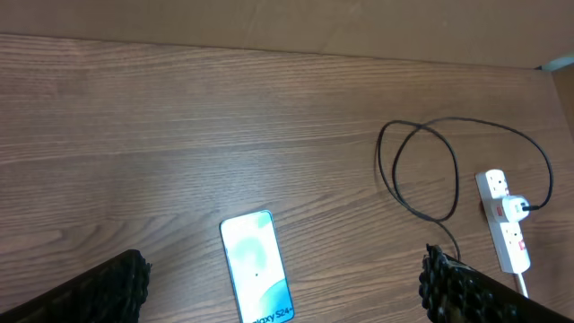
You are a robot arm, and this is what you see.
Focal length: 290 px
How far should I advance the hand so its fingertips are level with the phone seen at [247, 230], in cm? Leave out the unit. 25.9
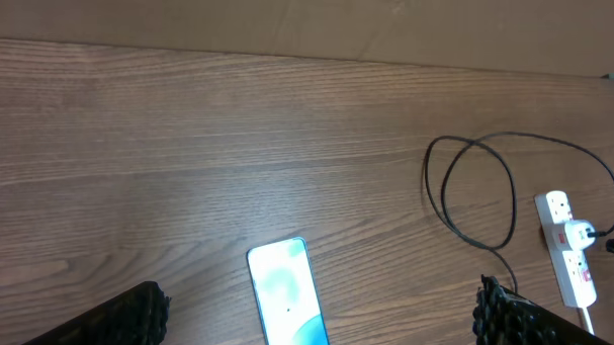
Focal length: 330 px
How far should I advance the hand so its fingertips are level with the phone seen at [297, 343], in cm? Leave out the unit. 20.3
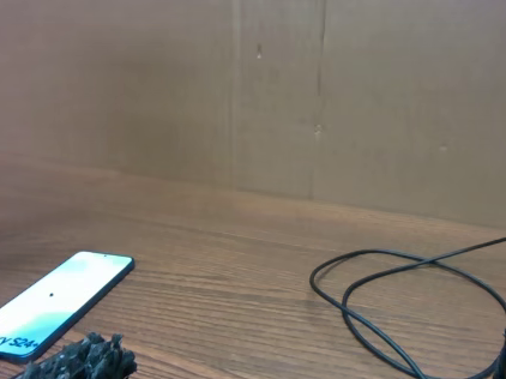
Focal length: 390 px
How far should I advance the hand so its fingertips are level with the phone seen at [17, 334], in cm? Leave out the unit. 19.0
